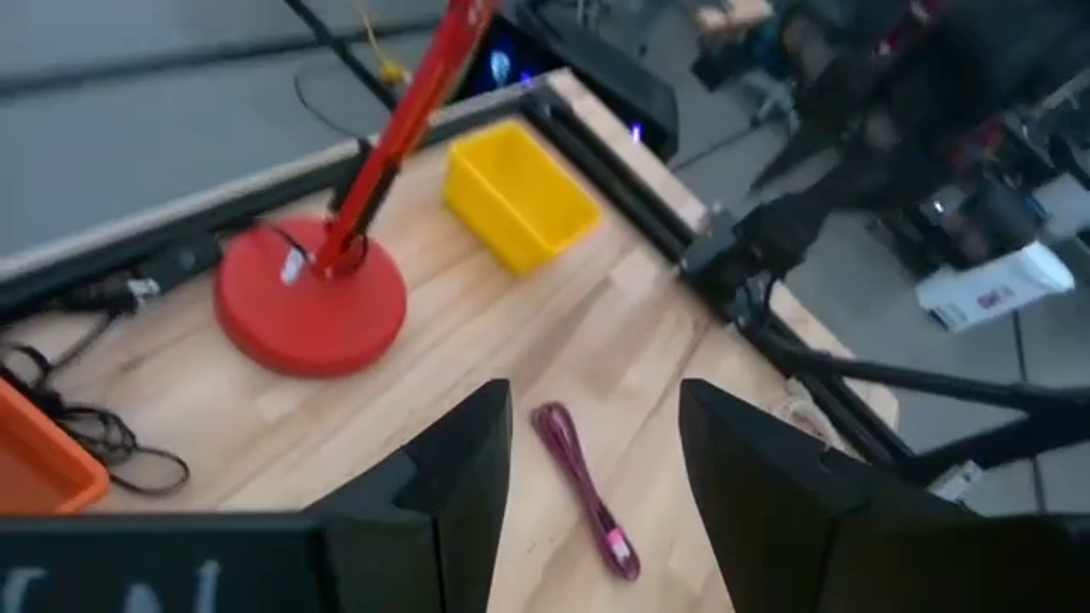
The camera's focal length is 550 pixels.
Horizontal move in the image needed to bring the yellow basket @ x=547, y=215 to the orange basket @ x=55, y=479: left.
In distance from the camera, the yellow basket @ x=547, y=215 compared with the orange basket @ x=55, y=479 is farther.
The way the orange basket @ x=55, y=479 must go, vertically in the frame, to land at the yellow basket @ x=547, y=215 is up.
